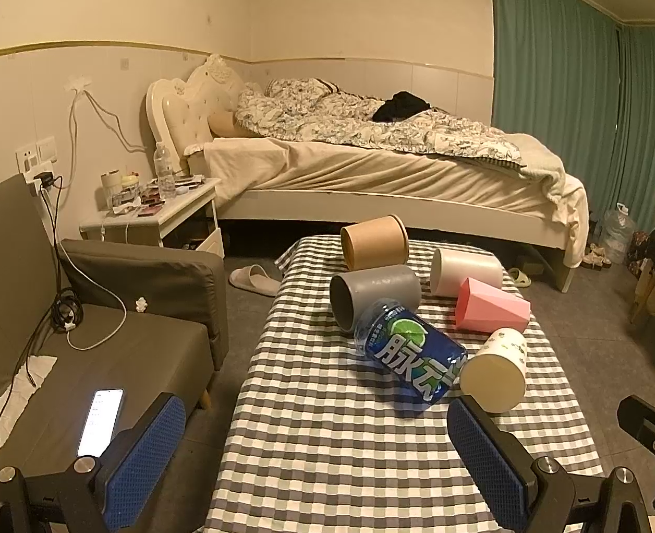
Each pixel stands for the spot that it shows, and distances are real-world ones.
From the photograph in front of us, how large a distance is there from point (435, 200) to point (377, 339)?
114.1 cm

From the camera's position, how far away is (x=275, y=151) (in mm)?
1342

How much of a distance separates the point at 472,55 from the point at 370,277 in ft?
9.386

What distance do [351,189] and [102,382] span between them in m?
1.157

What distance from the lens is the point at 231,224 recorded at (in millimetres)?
1742

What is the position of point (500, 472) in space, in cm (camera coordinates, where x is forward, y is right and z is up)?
(6.5, 4.8, -5.4)

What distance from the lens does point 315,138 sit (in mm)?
1402

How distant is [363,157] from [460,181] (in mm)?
432

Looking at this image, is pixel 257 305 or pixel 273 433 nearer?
pixel 273 433

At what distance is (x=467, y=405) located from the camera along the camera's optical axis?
96 mm

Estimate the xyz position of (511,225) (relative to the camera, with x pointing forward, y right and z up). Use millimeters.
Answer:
(1301, 845, 212)

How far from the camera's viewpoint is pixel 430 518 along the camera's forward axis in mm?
192

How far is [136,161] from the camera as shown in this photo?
1.223 meters

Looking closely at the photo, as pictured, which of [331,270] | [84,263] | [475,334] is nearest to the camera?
[475,334]

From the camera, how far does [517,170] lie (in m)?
1.184

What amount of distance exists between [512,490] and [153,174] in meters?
1.663

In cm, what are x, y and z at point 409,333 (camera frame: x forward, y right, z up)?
(30.0, 8.0, -6.4)

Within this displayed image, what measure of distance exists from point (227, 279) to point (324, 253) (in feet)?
3.239

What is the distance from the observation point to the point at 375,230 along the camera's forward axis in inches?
19.41

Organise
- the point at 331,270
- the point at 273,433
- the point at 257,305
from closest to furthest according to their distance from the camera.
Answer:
the point at 273,433
the point at 331,270
the point at 257,305

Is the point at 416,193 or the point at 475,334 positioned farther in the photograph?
the point at 416,193

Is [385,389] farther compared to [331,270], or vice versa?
[331,270]

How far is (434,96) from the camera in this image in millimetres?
2392
